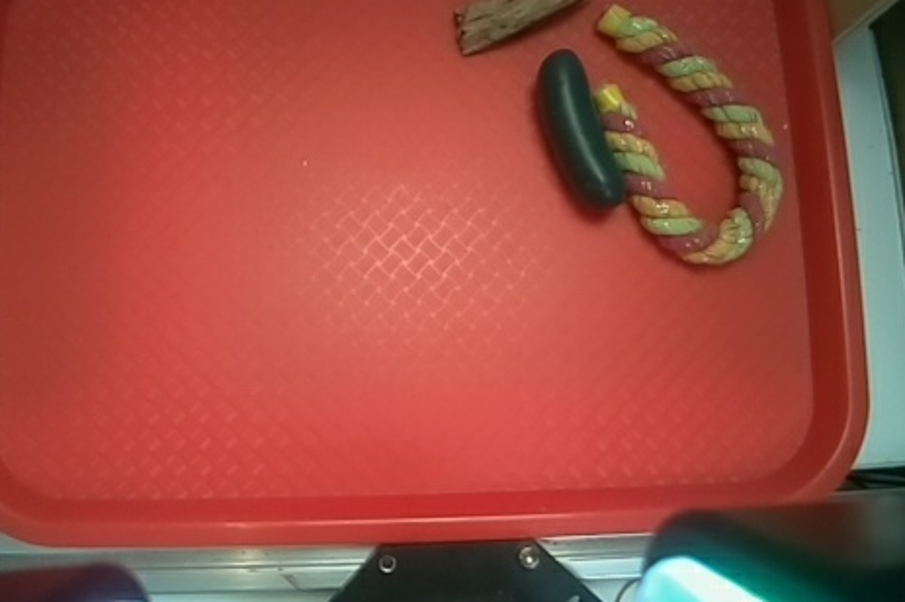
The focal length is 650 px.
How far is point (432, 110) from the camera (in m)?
0.30
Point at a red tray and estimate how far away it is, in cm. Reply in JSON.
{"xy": [309, 292], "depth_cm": 29.0}
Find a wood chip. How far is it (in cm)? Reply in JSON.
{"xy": [518, 16], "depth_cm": 28.8}
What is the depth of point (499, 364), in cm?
29.0
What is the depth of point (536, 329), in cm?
29.2
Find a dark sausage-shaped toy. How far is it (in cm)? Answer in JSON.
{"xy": [573, 126], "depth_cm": 27.8}
